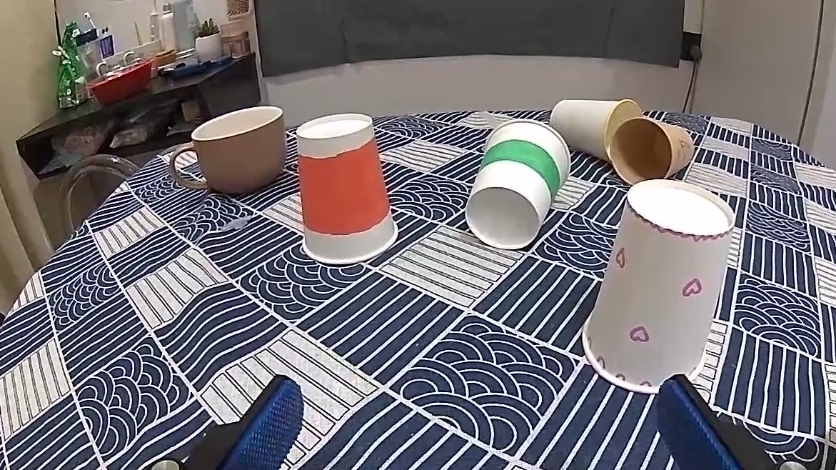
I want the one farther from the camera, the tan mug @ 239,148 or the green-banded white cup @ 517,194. The tan mug is the farther one.
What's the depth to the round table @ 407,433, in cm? The depth is 18.9 cm.
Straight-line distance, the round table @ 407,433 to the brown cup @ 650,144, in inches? ~14.2 in
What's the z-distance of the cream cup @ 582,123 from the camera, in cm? Estimated at 44.6 cm.
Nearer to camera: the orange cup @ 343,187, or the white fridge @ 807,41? It looks like the orange cup is nearer.
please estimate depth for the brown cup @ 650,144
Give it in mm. Approximately 413 mm.
